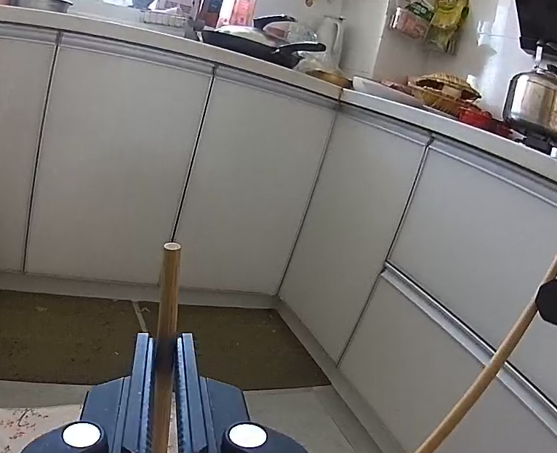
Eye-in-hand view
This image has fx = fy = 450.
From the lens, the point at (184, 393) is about 9 cm away.
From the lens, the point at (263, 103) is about 120 cm away.
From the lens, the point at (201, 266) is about 133 cm away.
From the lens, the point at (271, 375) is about 120 cm away.
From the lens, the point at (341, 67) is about 174 cm away.
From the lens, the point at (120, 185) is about 111 cm away.
